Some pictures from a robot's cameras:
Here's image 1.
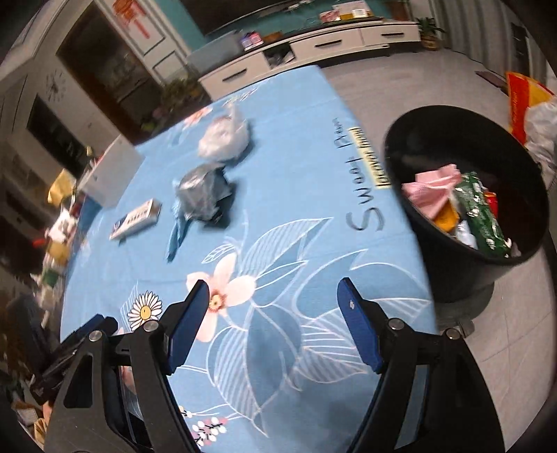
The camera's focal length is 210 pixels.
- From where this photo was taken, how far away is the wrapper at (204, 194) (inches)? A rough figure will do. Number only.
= 9
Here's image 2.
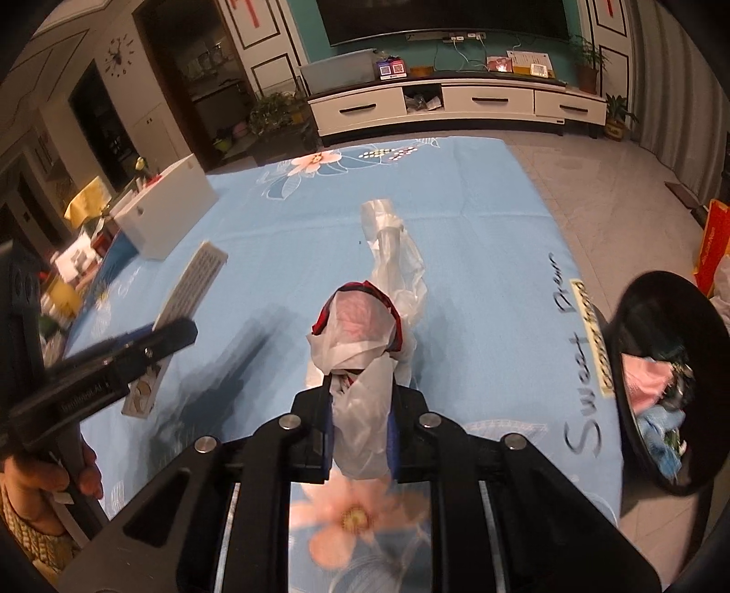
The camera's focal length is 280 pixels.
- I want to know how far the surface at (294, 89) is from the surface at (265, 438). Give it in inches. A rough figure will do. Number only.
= 90
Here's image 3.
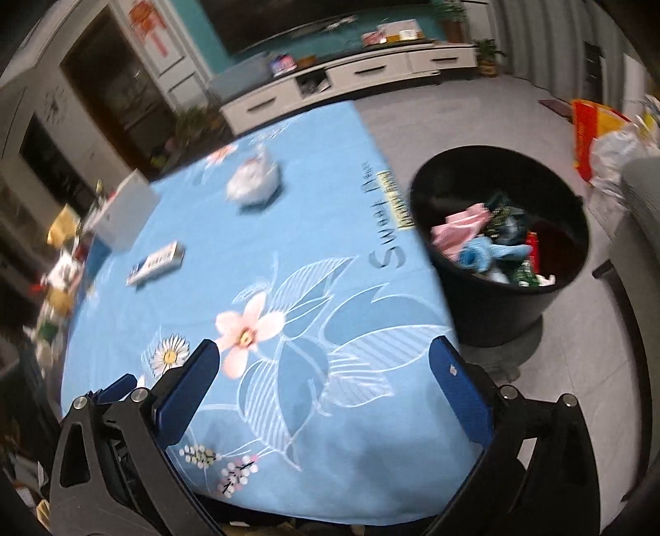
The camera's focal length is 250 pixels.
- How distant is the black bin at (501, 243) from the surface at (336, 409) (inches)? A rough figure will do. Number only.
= 10
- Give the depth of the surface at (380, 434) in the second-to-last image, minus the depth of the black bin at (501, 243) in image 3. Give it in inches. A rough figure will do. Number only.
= -6
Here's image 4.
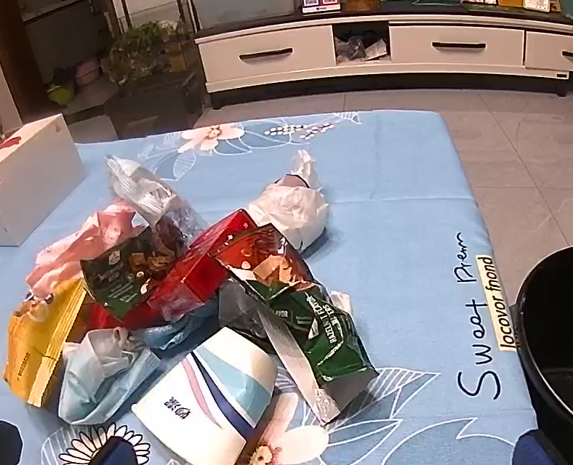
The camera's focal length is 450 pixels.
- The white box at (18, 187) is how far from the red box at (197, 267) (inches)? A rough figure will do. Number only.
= 16
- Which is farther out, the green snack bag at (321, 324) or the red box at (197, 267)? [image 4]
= red box
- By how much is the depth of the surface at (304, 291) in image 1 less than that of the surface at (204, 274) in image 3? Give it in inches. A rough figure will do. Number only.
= 6
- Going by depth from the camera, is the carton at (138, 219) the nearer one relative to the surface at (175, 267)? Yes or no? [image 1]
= No
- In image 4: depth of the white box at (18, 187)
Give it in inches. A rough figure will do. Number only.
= 22
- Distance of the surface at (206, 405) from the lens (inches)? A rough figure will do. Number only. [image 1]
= 5
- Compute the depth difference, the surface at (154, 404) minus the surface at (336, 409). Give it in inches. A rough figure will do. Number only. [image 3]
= -4
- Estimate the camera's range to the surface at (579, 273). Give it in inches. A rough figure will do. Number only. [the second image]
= 8
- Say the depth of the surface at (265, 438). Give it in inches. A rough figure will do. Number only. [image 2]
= 3
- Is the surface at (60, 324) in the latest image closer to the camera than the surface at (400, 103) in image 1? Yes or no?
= Yes
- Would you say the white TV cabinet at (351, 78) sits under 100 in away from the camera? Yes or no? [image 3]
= Yes
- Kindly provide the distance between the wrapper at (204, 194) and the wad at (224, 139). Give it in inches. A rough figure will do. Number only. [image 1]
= 4
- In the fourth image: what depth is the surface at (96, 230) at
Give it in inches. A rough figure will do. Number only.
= 14
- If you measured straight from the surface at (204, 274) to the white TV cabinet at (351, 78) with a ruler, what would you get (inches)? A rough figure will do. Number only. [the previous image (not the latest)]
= 71
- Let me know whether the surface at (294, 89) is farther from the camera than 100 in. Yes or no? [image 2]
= No
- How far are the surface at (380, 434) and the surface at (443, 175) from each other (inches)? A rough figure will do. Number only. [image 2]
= 14
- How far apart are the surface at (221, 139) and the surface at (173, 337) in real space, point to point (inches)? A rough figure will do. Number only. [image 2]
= 134
